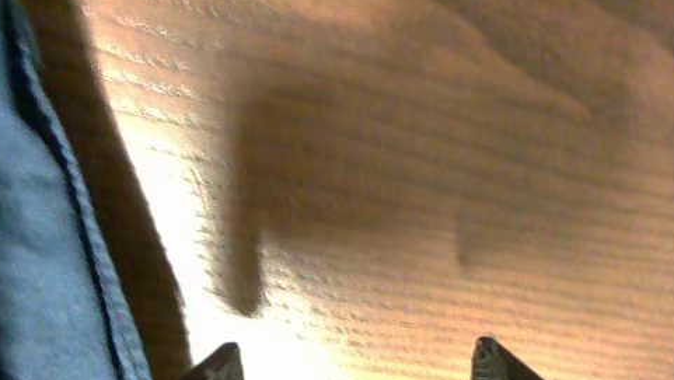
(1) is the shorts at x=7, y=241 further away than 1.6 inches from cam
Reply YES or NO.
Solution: YES
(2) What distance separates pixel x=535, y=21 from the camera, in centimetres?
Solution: about 10.5 centimetres
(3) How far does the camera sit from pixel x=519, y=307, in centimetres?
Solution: about 12.1 centimetres
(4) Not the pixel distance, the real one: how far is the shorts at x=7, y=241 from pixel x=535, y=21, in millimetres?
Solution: about 126 millimetres
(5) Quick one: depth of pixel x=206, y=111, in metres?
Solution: about 0.100 metres
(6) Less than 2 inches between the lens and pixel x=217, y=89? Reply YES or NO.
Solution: NO
